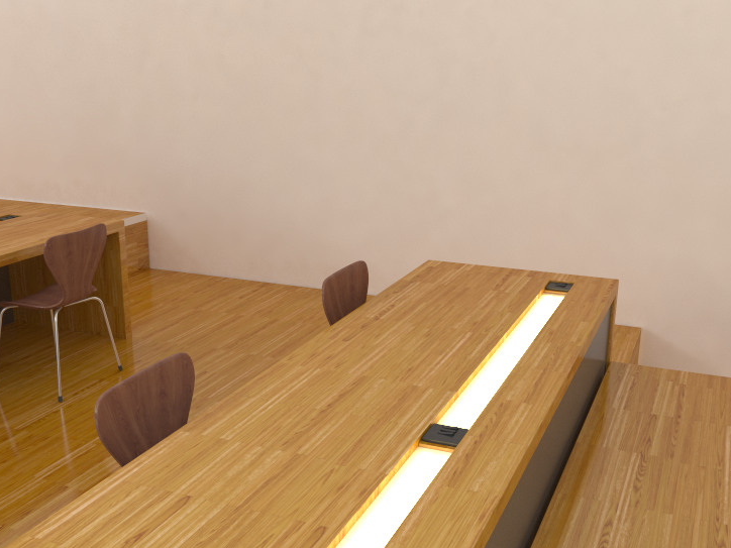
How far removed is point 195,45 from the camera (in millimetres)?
5456

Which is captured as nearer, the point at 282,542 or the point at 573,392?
the point at 282,542

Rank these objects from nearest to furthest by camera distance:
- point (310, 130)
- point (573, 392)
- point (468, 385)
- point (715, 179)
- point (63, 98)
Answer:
point (468, 385) < point (573, 392) < point (715, 179) < point (310, 130) < point (63, 98)

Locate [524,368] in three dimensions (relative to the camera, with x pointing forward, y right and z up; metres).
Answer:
(2.45, 0.44, -0.26)

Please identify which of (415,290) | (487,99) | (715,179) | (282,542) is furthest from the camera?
(487,99)

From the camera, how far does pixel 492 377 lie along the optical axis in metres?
2.44

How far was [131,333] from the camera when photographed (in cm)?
456

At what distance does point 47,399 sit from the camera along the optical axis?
12.3 ft

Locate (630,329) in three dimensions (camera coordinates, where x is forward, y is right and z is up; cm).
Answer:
(478, 141, -30)

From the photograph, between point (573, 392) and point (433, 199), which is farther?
point (433, 199)

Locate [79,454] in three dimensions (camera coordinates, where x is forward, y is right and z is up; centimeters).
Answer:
(325, -105, -66)

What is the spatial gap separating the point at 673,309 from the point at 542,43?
155 cm

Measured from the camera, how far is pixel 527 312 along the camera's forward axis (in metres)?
3.04

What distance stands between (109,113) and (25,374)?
2.32 m

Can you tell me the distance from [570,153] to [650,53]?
0.62m

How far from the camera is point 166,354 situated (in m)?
4.31

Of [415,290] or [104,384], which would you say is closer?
[415,290]

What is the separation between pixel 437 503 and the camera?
67.6 inches

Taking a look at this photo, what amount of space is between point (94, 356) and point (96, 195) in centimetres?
202

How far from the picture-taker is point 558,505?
234 cm

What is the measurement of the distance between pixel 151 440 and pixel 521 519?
905 millimetres

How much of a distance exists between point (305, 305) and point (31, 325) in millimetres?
1488

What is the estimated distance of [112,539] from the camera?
1575mm
